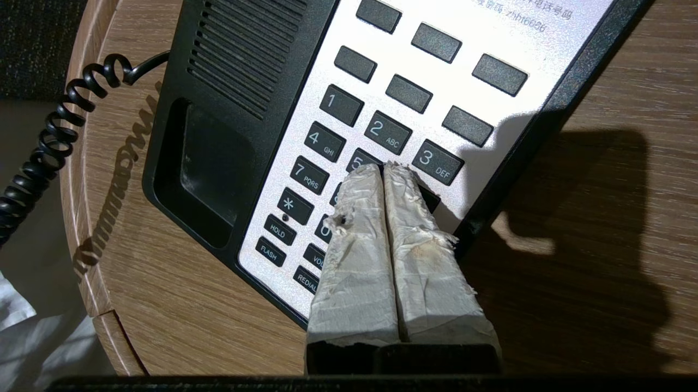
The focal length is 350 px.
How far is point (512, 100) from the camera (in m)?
0.10
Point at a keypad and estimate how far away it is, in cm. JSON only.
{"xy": [386, 131], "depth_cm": 12.0}
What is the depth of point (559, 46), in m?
0.10
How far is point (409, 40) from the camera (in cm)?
11.2
